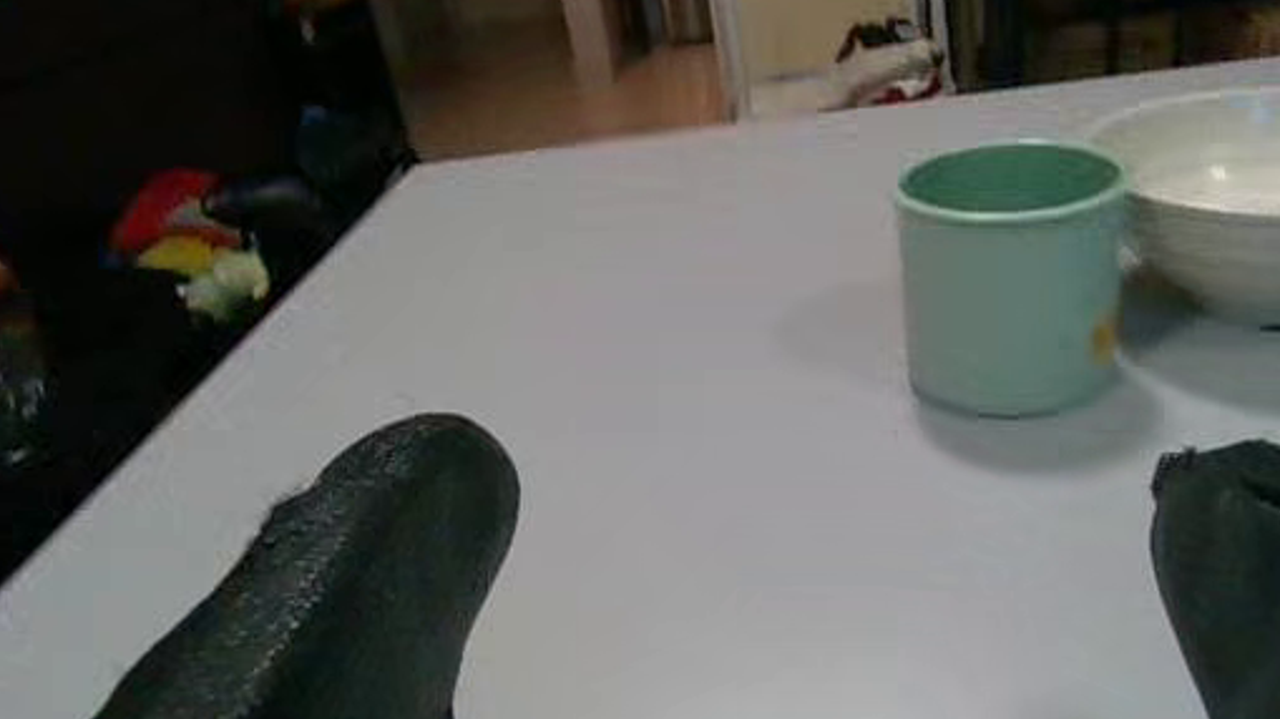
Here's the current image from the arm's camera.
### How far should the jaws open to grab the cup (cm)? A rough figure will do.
8 centimetres

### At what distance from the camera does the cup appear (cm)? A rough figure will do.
34 centimetres

